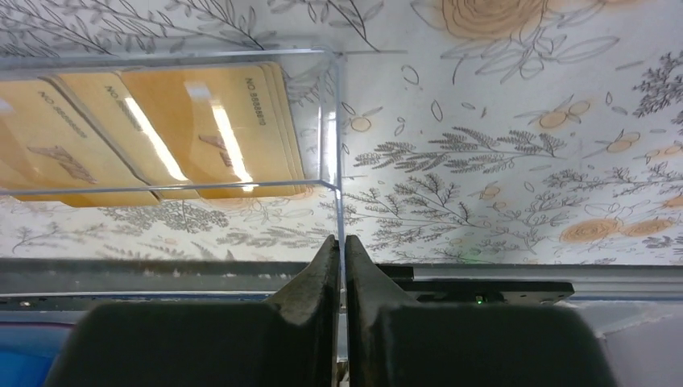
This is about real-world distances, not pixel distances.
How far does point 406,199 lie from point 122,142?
0.513ft

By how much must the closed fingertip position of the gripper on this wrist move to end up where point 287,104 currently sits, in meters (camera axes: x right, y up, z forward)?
(-0.024, 0.058, 0.001)

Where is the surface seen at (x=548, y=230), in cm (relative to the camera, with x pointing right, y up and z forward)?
(15.0, -2.4, 25.6)

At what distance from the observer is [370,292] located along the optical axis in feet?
0.274

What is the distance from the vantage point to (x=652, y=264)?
1.034 feet

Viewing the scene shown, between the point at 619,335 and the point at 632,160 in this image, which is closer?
the point at 632,160

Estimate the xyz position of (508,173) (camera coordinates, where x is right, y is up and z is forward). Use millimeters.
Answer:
(93, 13, 196)

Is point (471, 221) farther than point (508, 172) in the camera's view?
Yes

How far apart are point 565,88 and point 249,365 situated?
0.542 ft

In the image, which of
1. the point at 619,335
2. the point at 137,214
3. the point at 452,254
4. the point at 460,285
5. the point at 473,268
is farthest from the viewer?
the point at 619,335

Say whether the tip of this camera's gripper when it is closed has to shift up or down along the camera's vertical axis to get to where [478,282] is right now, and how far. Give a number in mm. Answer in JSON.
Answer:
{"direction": "down", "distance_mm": 65}

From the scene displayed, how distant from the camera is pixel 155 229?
0.250 metres

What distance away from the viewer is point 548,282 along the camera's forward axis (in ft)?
1.126

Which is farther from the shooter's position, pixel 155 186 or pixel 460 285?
pixel 460 285

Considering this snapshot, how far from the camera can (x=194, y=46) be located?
0.128 meters

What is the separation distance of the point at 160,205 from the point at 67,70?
0.342 ft

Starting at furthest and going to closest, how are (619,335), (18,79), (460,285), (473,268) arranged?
(619,335), (460,285), (473,268), (18,79)

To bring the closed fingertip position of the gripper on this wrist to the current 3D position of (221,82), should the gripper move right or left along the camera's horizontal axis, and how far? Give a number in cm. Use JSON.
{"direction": "left", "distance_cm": 4.9}

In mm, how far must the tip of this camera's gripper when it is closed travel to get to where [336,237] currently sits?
110

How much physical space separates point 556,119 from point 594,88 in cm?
1.9

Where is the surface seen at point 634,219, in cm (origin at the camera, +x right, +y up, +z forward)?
(20.5, -1.6, 24.3)

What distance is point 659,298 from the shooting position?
387 mm

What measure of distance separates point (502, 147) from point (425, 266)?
0.541 feet

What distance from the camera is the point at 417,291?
34.0 centimetres

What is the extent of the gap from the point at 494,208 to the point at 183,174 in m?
0.190

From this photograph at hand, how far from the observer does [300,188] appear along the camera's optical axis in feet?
0.676

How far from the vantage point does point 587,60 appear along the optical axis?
13.4 cm
